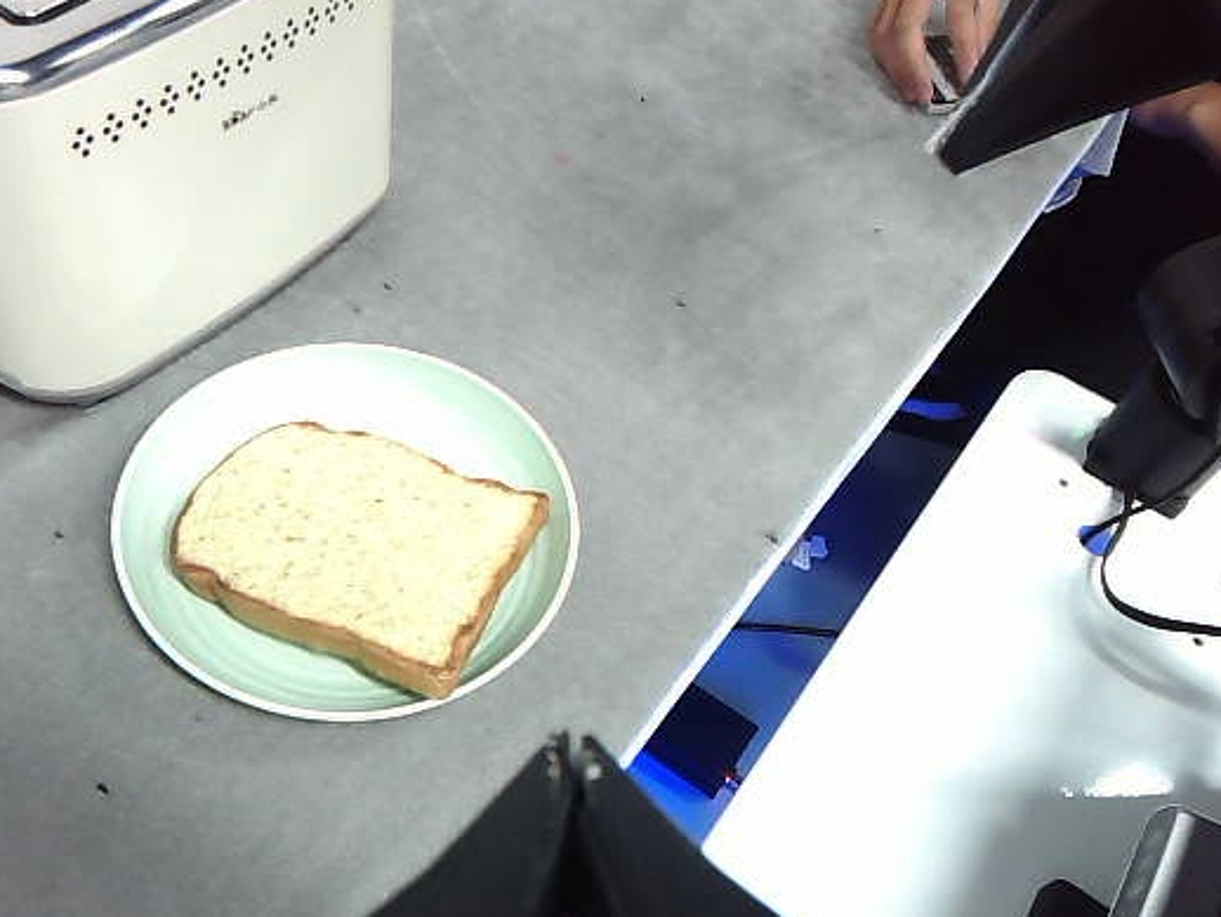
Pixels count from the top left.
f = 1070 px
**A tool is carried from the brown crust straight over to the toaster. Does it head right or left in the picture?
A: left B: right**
A

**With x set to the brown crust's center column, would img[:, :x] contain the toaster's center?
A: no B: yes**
B

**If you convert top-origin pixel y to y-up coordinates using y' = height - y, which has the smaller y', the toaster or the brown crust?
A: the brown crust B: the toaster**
A

